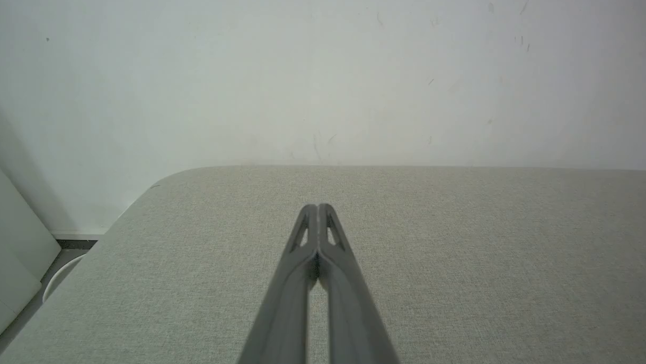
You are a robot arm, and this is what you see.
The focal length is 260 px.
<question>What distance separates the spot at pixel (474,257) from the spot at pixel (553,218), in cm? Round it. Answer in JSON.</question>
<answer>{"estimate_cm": 15}</answer>
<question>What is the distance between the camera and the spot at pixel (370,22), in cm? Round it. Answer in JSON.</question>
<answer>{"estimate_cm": 46}</answer>
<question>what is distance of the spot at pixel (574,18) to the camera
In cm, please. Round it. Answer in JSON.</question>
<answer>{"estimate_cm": 45}</answer>
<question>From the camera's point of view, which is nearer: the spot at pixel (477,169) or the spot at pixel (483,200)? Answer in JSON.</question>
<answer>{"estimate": "spot at pixel (483,200)"}</answer>
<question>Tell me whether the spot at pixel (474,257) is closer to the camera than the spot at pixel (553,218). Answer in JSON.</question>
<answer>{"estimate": true}</answer>
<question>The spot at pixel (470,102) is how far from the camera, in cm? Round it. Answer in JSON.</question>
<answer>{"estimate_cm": 55}</answer>
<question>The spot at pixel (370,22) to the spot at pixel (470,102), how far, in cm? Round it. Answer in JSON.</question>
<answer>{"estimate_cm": 27}</answer>
